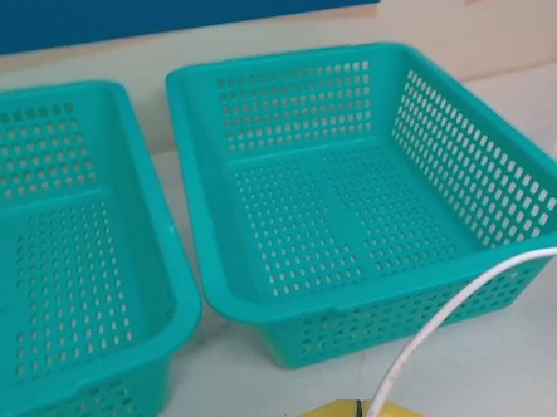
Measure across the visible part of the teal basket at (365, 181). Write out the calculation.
True size ≈ 25.9 cm
Edge pixels: (193, 226), (548, 157)
Apparent size = √((548 - 193)² + (226 - 157)²) = 362 px
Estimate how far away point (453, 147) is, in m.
0.460
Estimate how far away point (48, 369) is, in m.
0.338
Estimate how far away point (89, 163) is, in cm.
48.2
